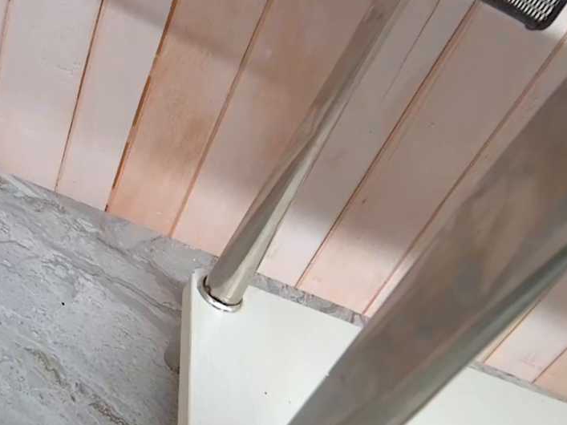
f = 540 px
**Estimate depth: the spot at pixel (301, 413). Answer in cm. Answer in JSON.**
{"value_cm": 17.5}

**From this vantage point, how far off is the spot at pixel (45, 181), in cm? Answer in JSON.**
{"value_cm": 46.2}

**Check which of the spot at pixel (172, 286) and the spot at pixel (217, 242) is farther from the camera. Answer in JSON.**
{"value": "spot at pixel (217, 242)"}

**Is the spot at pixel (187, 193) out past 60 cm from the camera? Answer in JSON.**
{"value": false}

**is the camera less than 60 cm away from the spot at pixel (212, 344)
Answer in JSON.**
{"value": true}

